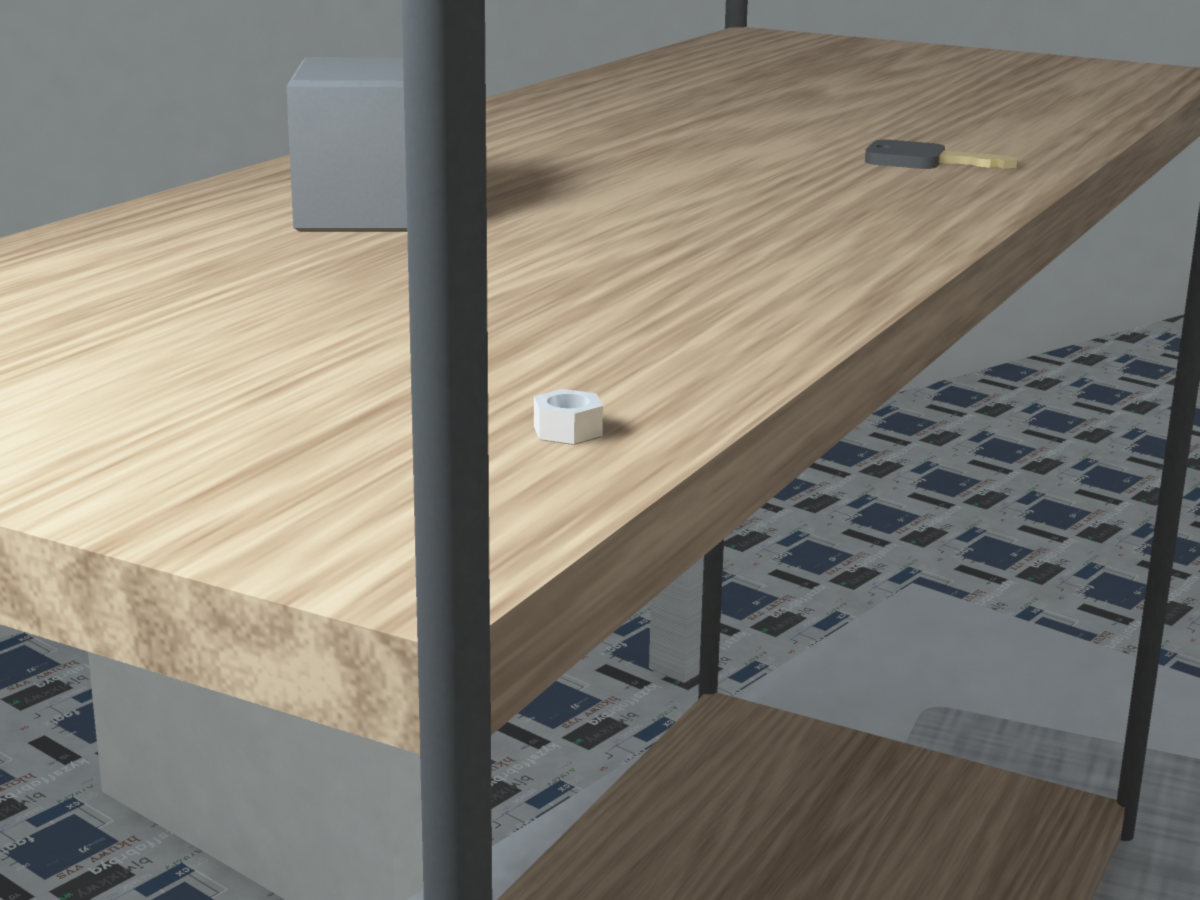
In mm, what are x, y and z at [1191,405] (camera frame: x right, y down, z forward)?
(210, -16, 638)

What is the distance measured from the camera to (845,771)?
72.1 centimetres

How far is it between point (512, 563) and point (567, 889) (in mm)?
439

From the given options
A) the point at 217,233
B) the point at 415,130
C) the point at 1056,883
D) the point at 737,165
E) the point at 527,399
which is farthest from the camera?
the point at 1056,883

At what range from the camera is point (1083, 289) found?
426.4 cm

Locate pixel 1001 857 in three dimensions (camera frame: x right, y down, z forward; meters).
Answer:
(0.149, 0.151, 0.666)

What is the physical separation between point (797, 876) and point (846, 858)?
0.023 m

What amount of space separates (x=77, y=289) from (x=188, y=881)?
79.01 inches

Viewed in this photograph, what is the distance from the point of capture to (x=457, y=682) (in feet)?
0.664

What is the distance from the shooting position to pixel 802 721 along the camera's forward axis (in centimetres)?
75.7

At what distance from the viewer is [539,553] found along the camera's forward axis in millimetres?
231

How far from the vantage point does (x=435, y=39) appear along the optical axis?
0.579ft

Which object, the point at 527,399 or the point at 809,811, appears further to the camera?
the point at 809,811

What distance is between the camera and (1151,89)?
0.562m

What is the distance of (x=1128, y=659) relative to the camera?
847 mm

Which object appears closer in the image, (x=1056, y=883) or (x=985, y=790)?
(x=1056, y=883)

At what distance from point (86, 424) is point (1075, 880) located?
1.586ft

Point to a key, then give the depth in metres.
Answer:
(928, 156), 0.449 metres
